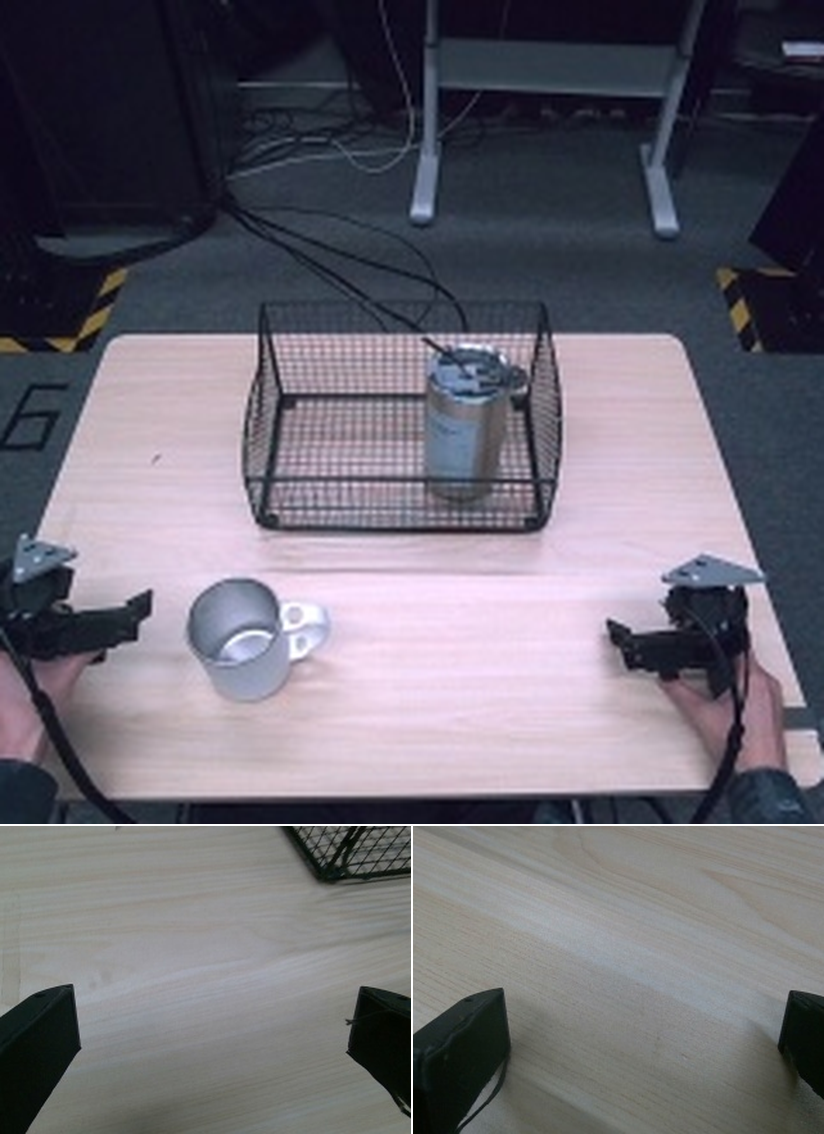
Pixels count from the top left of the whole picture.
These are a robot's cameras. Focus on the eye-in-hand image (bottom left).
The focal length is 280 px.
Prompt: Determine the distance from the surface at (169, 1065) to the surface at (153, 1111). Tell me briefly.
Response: Roughly 2.3 centimetres in a straight line.

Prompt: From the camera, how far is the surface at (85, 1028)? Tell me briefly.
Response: Somewhere near 14.4 centimetres.

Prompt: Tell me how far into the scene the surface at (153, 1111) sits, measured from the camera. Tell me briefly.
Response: Looks like 13.0 centimetres.

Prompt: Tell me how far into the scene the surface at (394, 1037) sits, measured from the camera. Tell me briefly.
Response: Estimated at 6.9 centimetres.

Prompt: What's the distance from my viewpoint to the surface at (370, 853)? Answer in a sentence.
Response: It's roughly 24.2 centimetres from the lens.

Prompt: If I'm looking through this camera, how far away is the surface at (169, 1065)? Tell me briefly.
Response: Maybe 14.0 centimetres.

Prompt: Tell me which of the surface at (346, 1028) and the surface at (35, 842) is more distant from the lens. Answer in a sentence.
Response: The surface at (35, 842) is deeper.

